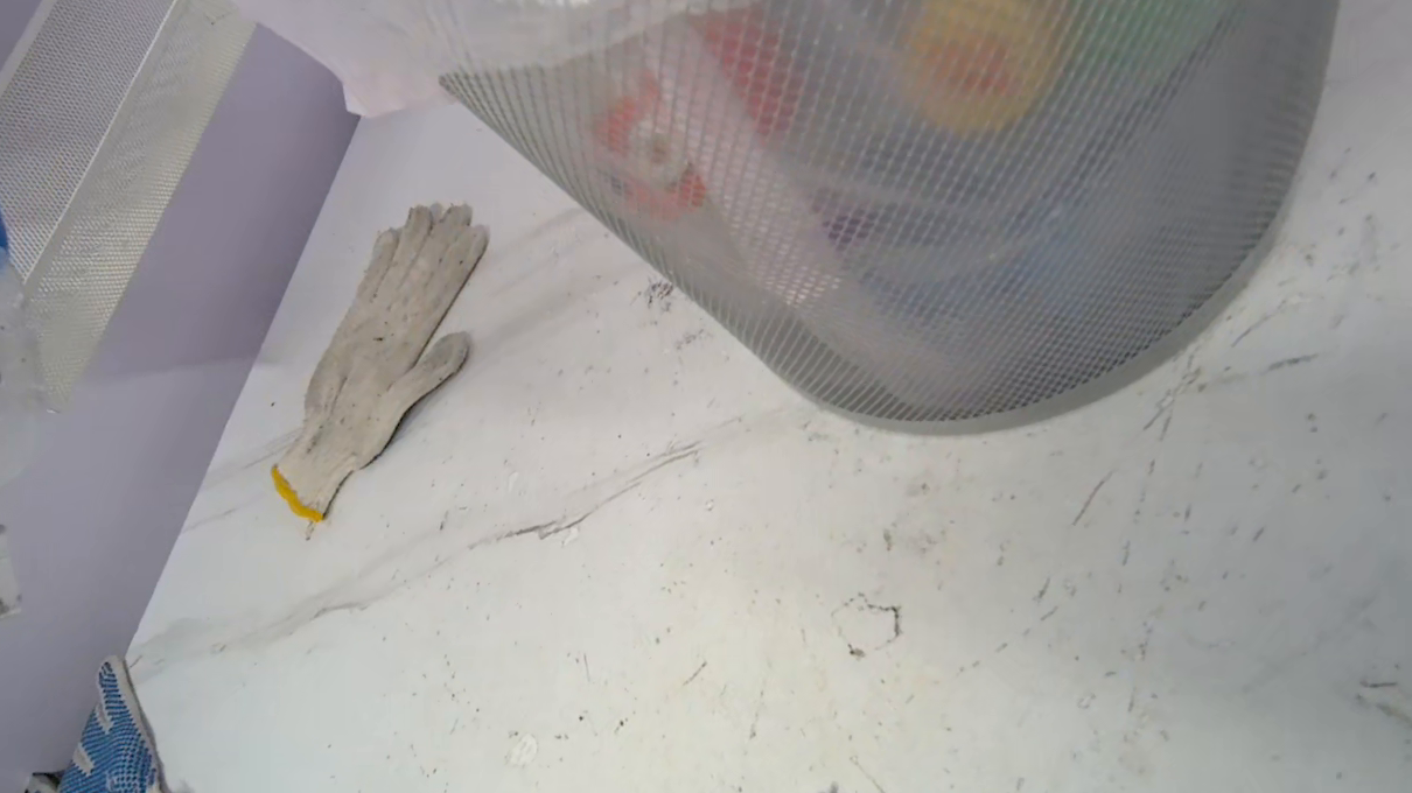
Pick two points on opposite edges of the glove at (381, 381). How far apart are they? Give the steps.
True size ≈ 22.4 cm
Endpoints: (316, 521), (464, 205)
Size in the image = √((464 − 316)² + (521 − 205)²) = 349 px
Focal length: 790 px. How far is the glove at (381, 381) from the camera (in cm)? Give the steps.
Distance = focal length × true size ÷ size in the image = 790 × 22.4 ÷ 349 = 50.7 cm
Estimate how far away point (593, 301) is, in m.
0.442
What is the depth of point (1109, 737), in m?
0.235
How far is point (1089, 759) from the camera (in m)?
0.236
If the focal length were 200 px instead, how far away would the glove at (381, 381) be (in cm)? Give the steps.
Distance = focal length × true size ÷ size in the image = 200 × 22.4 ÷ 349 = 12.8 cm
